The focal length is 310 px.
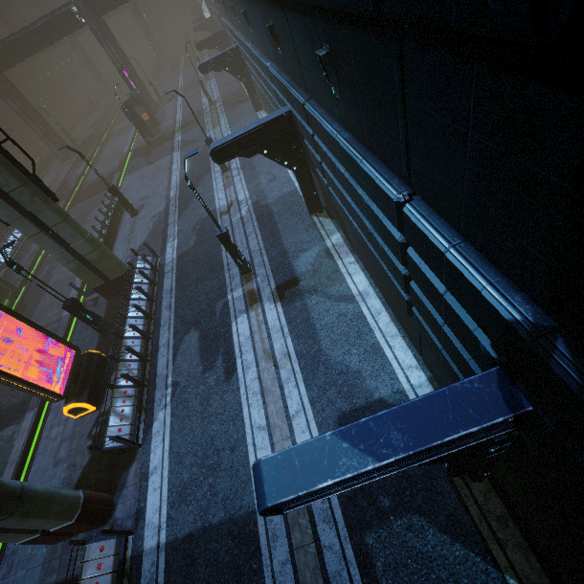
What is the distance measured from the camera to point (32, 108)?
39.3 m

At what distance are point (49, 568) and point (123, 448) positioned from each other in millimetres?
3595

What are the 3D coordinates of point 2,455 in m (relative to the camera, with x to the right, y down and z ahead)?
(-13.41, 7.56, 14.16)

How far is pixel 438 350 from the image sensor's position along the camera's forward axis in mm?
6309

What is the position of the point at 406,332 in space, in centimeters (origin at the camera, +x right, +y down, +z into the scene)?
(363, 129, 973)

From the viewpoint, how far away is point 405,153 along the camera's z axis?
14.8 feet

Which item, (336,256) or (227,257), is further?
(227,257)

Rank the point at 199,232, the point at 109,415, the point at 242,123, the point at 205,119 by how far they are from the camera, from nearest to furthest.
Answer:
the point at 109,415, the point at 199,232, the point at 242,123, the point at 205,119

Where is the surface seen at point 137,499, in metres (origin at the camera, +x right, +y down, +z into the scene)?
(-4.84, 6.49, 9.57)

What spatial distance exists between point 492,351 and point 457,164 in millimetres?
2439

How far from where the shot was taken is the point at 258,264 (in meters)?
14.6

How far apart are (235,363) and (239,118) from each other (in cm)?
2539

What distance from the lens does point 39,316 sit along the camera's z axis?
68.3 ft

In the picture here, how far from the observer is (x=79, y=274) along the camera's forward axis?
15.3 metres

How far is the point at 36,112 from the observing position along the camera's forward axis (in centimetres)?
3963

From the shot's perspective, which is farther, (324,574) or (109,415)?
(109,415)

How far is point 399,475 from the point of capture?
7658 mm

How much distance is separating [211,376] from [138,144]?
34.0 m

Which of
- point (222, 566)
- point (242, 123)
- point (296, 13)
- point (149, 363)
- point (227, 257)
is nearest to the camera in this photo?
point (296, 13)

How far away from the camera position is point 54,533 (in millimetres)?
8961

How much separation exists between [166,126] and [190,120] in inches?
154

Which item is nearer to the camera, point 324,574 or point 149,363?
point 324,574

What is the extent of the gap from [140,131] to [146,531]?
3446cm
